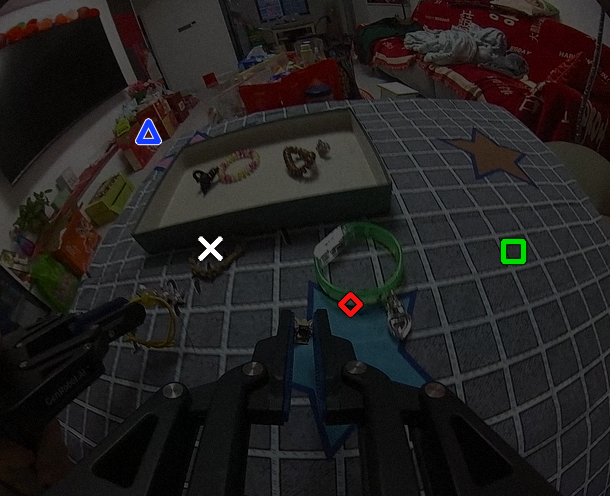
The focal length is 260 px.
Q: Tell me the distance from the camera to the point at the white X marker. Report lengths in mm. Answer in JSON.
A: {"result_mm": 260}
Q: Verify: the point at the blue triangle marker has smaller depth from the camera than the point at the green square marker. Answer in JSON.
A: {"result": false}
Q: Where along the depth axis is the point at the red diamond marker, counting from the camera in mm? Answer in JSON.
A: {"result_mm": 192}
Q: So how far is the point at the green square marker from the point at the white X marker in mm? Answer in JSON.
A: {"result_mm": 308}
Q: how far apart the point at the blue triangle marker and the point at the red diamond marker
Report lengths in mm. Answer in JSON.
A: {"result_mm": 2563}
